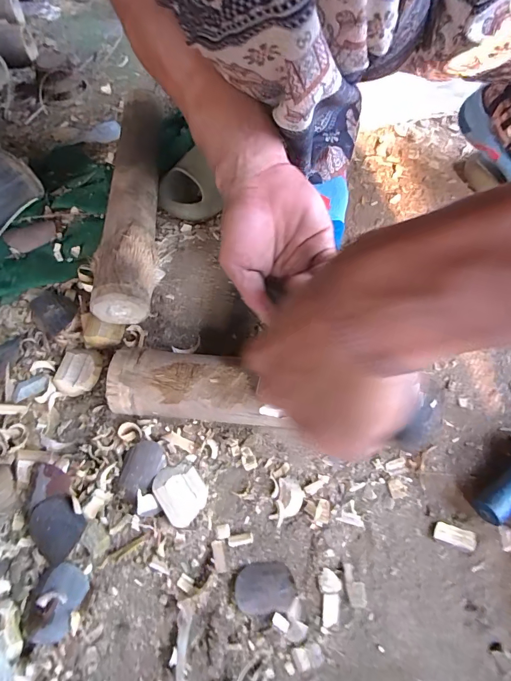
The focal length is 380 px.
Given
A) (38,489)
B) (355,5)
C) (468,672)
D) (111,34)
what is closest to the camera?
(355,5)

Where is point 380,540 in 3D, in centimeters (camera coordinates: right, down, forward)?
(11.7, 18.7, 35.4)

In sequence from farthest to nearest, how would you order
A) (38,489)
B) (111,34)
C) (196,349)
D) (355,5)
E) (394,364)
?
(111,34)
(196,349)
(38,489)
(355,5)
(394,364)

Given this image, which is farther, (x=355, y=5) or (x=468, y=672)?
(x=468, y=672)

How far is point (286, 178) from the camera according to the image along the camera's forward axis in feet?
0.91

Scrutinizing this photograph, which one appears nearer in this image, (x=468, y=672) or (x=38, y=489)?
(x=468, y=672)

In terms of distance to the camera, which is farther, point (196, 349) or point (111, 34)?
point (111, 34)

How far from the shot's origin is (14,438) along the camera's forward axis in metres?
0.40

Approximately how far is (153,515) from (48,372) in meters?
0.20

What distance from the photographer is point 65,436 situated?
41.0cm

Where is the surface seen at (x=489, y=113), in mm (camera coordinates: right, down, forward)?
(297, -289, 482)

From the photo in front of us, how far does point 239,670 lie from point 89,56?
40.72 inches

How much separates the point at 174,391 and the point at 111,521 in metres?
0.14

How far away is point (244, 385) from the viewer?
384 mm

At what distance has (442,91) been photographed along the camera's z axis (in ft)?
1.96

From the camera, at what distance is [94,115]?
27.02 inches

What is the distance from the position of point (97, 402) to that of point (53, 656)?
0.733ft

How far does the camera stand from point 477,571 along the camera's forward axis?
0.34 m

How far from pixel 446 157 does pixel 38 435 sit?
68.7 cm

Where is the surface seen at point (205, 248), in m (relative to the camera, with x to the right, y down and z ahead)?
(-0.070, -0.128, 0.529)

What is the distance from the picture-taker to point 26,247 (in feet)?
1.61

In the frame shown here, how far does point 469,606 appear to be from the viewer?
0.33m
